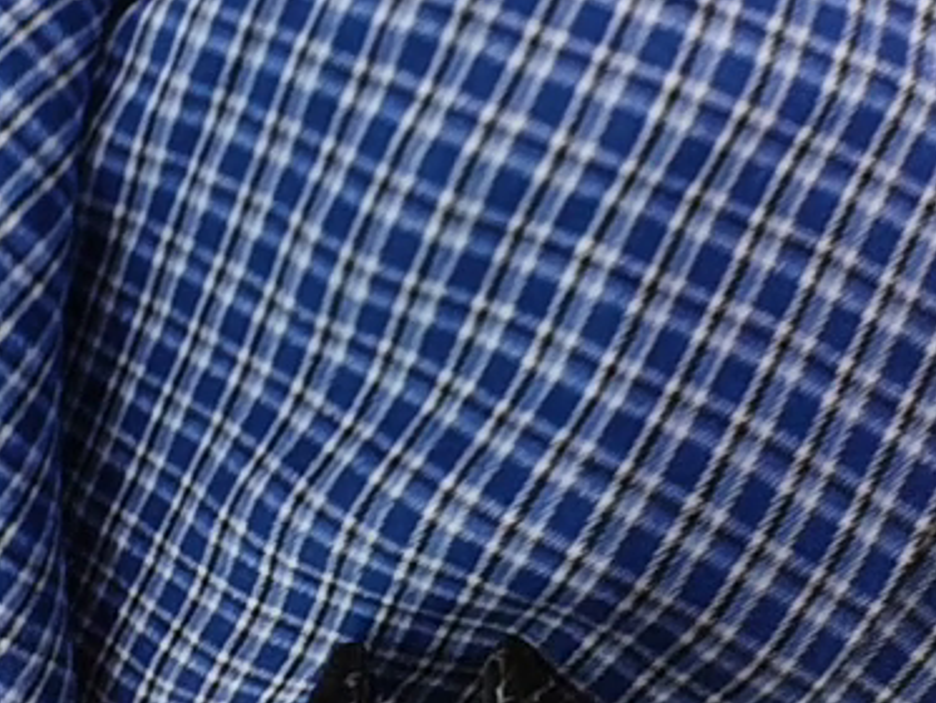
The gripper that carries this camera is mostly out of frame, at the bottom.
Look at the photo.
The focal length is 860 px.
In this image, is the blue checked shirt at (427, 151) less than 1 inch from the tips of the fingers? no
